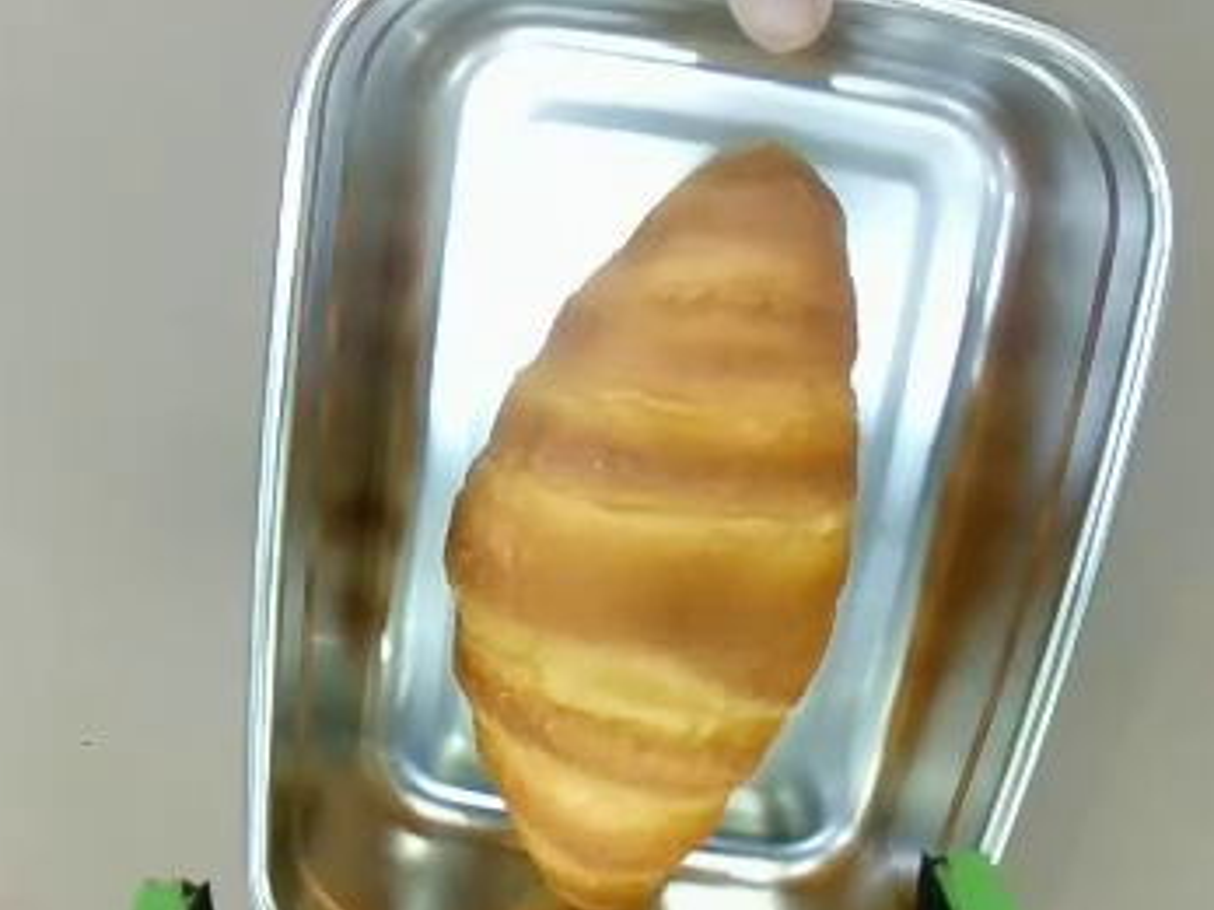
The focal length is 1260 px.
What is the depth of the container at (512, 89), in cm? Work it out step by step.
Actual span ≈ 12.9 cm
Edge pixels: (264, 439), (1094, 567)
Apparent span = √((1094 - 264)² + (567 - 439)²) = 840 px
Depth = focal length · actual span / apparent span = 1260 · 12.9 / 840 = 19.4 cm
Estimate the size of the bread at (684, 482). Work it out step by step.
Actual span ≈ 12.6 cm
Edge pixels: (518, 831), (824, 190)
Apparent span = √((824 - 518)² + (831 - 190)²) = 710 px
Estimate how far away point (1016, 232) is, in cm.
20.6
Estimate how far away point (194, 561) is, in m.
0.260
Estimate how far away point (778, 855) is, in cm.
25.9
